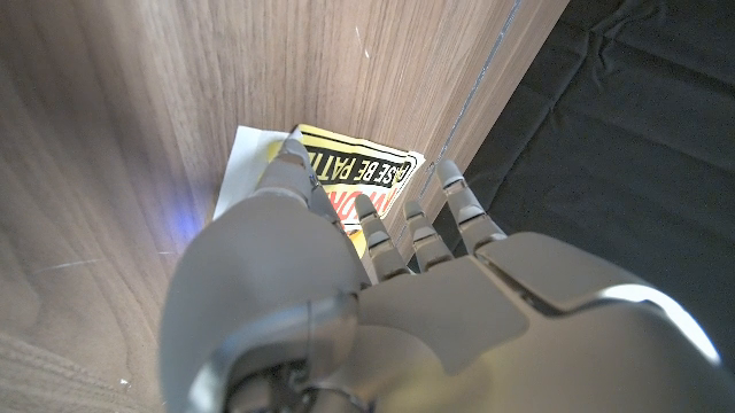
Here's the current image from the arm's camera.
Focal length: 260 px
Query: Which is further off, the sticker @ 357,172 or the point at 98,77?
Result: sticker @ 357,172
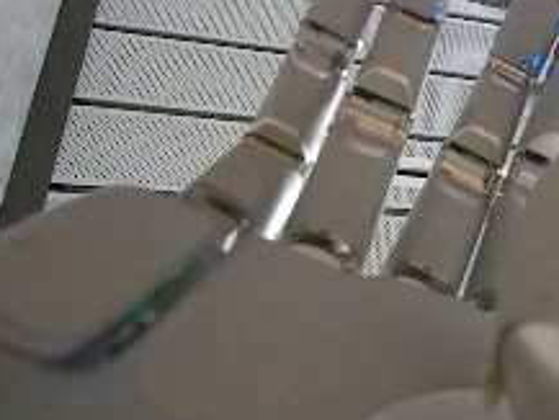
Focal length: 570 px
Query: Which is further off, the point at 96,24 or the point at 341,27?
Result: point at 96,24
